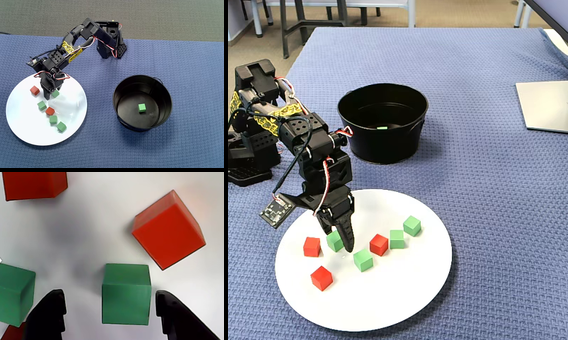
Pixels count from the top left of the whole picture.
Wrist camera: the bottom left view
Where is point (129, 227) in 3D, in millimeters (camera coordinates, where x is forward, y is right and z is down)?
(98, 7, -12)

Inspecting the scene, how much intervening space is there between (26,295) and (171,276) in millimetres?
70

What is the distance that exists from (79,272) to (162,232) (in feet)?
0.151

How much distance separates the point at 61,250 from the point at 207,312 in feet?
0.265

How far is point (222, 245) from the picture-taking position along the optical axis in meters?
0.095

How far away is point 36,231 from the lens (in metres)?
0.103

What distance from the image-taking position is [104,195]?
0.305 feet

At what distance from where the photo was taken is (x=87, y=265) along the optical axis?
0.107m

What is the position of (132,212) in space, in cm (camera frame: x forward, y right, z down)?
(9.5, 0.8, -1.8)

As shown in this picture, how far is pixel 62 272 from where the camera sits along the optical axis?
0.110m

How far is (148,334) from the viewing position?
0.398ft

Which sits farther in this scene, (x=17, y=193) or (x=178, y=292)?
(x=178, y=292)

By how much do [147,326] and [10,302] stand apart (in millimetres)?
73

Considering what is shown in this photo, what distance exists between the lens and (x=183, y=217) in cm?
7.9

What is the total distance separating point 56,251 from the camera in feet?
0.347
